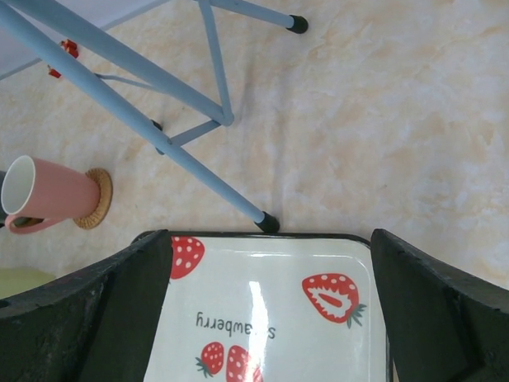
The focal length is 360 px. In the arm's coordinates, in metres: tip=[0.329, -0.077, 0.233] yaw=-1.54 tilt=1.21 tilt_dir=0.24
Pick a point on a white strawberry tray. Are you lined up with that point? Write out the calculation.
White strawberry tray: pixel (271, 318)
Spot straight below the gripper: (385, 268)
Gap right in the picture ≈ -0.122 m
Gap up in the picture ≈ -0.048 m
Picture right, in the arm's axes = (cos(yaw), sin(yaw)) = (cos(-1.54), sin(-1.54)) = (0.031, -1.000)
Picture up, in the arm's axes = (-sin(yaw), cos(yaw)) = (1.000, 0.031)
Move = gap right × picture right + gap up × picture up = -0.122 × (0.031, -1.000) + (-0.048) × (1.000, 0.031) = (-0.052, 0.121) m
Target = tip + move = (0.329, -0.077) + (-0.052, 0.121) = (0.277, 0.044) m
Distance to move = √((-0.052)² + 0.121²) = 0.132 m
Lined up (within 0.02 m)? 0.132 ≥ 0.02, so no
